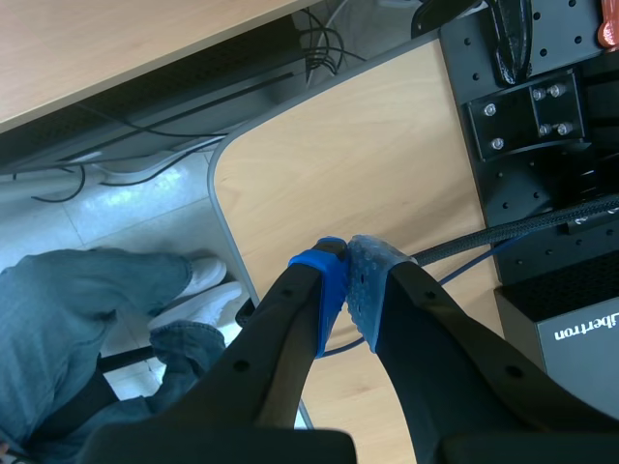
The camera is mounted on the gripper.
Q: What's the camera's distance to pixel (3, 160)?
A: 21.7 inches.
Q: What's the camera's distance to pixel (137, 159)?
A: 43.4 inches.
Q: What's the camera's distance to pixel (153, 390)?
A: 50.4 inches.
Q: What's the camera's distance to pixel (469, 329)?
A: 3.0 inches.
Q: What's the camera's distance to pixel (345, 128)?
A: 13.9 inches.
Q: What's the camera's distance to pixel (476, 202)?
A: 14.6 inches.
